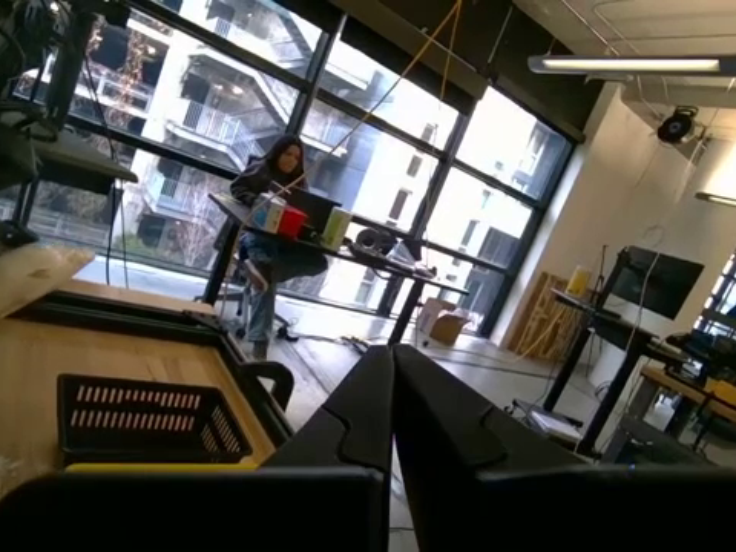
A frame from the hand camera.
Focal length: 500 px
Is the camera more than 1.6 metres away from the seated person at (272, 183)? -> yes
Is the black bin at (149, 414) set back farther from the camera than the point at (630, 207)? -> no
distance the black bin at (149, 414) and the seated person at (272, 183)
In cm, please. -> Approximately 230.8 centimetres.
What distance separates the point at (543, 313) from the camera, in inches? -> 217.8 inches or so.
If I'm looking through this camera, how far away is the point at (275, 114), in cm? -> 364.3 centimetres or so.
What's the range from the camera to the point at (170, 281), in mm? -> It's 3423 millimetres away.
